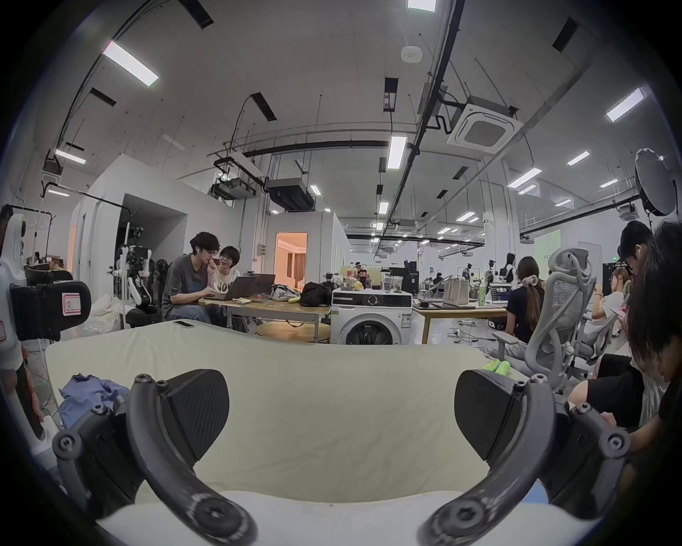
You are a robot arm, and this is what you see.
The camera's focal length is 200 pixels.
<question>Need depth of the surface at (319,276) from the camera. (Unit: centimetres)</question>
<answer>649.3 cm</answer>
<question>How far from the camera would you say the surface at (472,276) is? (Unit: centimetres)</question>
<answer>564.0 cm</answer>
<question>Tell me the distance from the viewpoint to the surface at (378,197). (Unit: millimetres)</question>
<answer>8670 mm</answer>
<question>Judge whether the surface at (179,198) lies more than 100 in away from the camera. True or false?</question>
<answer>true</answer>
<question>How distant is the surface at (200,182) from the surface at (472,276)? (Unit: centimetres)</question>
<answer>1005.9 cm</answer>
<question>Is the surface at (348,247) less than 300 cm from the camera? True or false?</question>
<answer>false</answer>
